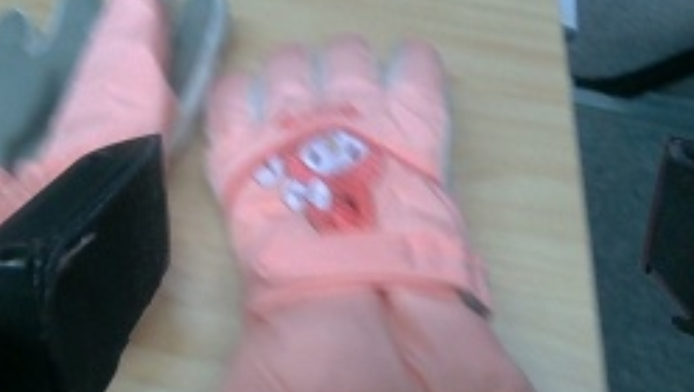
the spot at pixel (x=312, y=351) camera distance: 7 inches
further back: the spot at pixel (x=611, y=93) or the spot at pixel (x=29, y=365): The spot at pixel (x=611, y=93)
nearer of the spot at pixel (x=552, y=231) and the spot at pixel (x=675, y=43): The spot at pixel (x=552, y=231)
